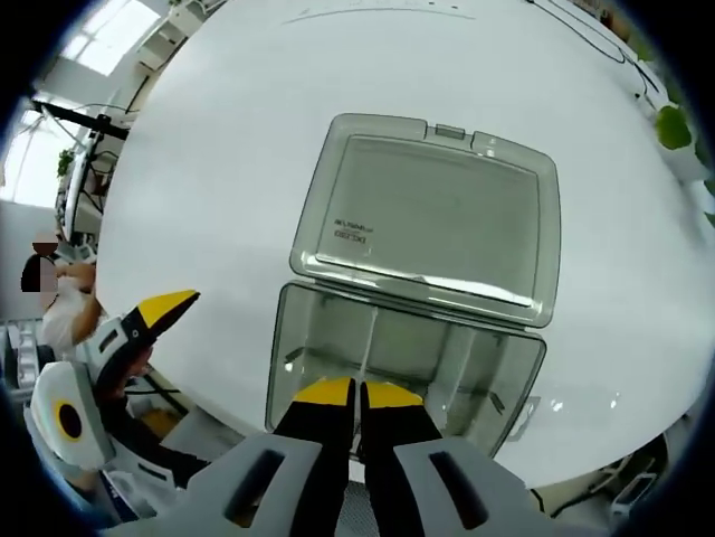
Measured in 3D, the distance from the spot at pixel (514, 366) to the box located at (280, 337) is 15.2 centimetres.
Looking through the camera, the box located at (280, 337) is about 13.3 centimetres away.
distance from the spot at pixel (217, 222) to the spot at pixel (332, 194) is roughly 13.2 centimetres
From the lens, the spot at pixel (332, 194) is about 14.5 centimetres away.
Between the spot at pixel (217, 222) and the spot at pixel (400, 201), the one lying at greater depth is the spot at pixel (217, 222).
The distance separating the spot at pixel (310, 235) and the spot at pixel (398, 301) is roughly 6.5 centimetres.
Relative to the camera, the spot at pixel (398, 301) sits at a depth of 12.3 centimetres.
